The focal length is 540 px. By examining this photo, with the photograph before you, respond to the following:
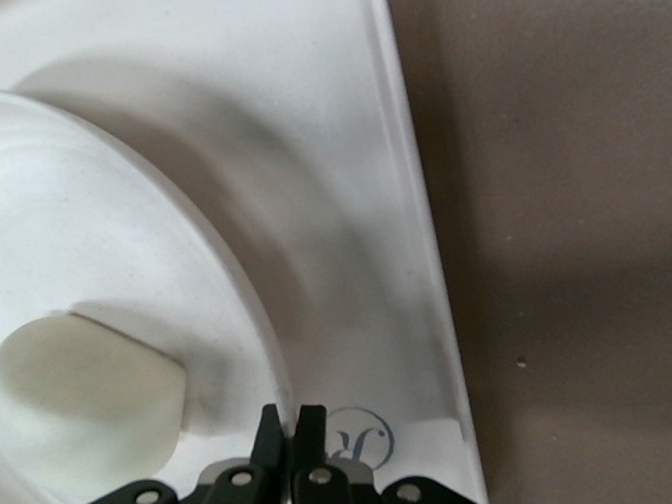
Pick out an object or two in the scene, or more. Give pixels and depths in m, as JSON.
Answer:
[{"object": "tray", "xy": [340, 153], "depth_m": 0.149}, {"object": "bun", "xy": [88, 383], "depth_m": 0.174}, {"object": "plate", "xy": [36, 221], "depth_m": 0.191}]

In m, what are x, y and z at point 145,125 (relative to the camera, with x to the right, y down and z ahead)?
(-0.061, -0.040, 0.169)

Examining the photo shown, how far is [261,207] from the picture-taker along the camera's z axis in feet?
0.540

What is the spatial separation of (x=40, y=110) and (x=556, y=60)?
0.448ft

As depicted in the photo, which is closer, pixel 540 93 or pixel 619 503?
pixel 540 93

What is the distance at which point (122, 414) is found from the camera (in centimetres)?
17.0

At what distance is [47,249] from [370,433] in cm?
13.3

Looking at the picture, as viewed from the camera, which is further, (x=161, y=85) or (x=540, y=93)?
(x=161, y=85)

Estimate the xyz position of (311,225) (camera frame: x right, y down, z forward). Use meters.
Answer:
(-0.007, -0.008, 0.161)

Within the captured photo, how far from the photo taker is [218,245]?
0.152 meters

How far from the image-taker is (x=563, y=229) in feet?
0.445

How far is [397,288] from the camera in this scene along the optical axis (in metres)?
0.158

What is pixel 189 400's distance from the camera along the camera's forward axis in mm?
198

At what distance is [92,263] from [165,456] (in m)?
0.072

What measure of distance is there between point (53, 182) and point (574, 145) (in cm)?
16.1

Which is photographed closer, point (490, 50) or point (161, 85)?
point (490, 50)

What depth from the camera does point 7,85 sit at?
0.611ft

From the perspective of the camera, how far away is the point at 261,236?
6.64 inches
